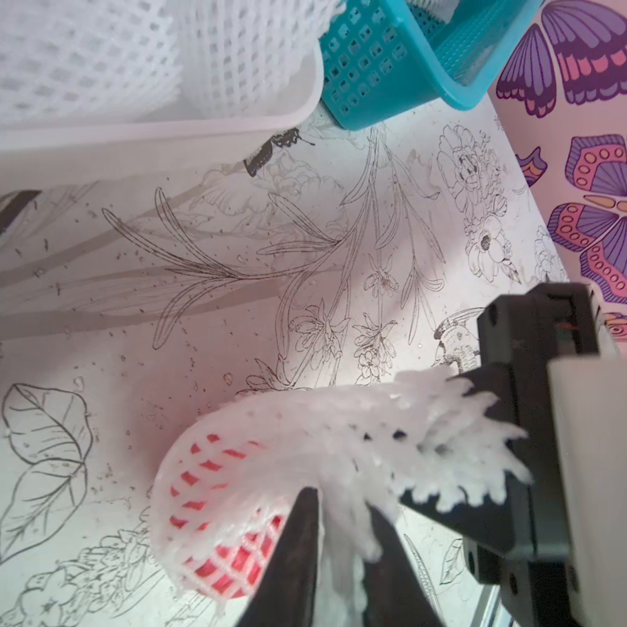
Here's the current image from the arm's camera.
sideways offset of the teal basket at column 398, row 60 from fingertips - right: 34 millimeters
the teal basket at column 398, row 60 above/below tool axis (wrist cam) - up: 117 millimeters
